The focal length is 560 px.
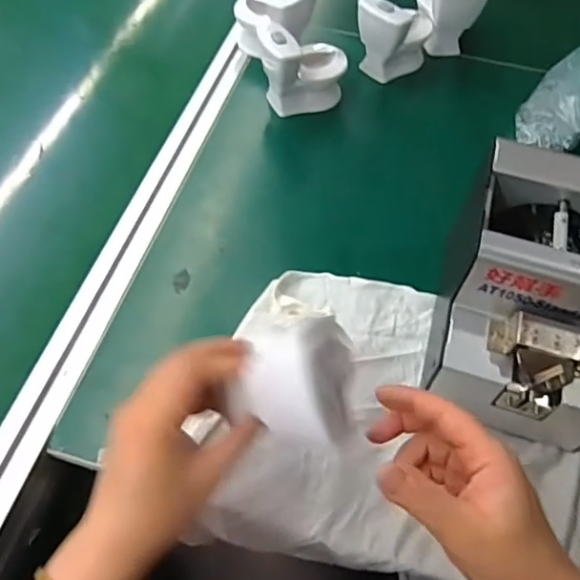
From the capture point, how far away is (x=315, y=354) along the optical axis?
1.055 ft

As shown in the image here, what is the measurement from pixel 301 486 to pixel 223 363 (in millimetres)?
135

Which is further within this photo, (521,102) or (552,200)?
(521,102)

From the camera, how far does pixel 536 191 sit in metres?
0.424

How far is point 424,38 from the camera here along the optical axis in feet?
2.148

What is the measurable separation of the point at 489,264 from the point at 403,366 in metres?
0.138

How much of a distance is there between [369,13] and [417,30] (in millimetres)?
82

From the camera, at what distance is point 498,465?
32.8 cm

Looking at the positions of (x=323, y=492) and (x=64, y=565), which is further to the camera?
(x=323, y=492)

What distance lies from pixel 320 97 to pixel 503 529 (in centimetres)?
48.5

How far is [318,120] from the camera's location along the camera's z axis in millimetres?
646

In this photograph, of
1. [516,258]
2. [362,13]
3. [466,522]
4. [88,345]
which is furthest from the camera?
[362,13]

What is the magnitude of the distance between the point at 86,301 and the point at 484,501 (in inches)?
14.33

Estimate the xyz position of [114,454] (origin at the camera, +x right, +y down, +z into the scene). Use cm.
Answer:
(-10.2, 9.4, 33.8)

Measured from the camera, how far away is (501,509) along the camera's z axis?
320mm

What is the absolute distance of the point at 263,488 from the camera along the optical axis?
1.430 ft

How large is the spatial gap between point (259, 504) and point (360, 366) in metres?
0.134

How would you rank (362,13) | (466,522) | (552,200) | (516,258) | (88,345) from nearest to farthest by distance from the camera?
1. (466,522)
2. (516,258)
3. (552,200)
4. (88,345)
5. (362,13)

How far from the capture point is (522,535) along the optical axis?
315 millimetres

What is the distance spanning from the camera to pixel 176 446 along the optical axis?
343mm

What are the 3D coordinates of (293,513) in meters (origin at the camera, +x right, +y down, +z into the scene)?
(0.003, 0.162, 0.429)

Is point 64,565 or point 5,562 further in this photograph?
point 5,562

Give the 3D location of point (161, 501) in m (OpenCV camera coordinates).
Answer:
(-0.074, 0.121, 0.339)
